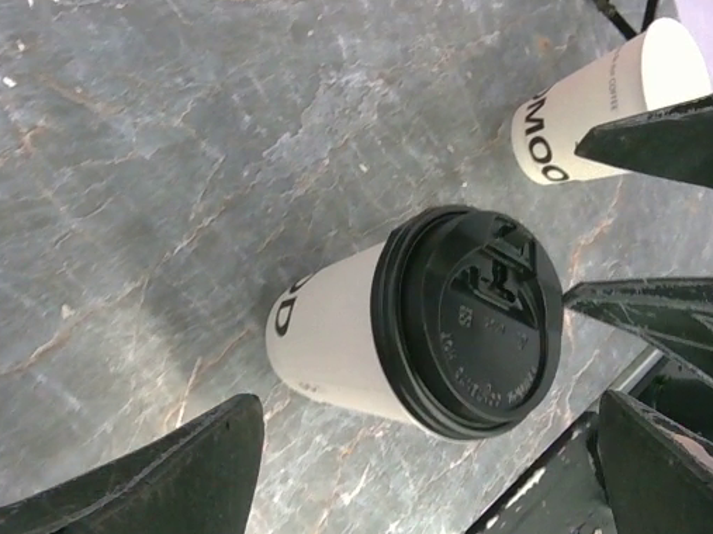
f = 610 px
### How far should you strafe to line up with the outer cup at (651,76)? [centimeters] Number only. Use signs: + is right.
12.7

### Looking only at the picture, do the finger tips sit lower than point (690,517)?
no

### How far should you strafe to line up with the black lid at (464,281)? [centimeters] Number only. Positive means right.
1.3

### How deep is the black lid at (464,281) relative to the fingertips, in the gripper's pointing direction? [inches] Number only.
2.8

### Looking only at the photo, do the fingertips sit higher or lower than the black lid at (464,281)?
lower

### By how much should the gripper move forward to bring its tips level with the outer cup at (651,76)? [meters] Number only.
0.250

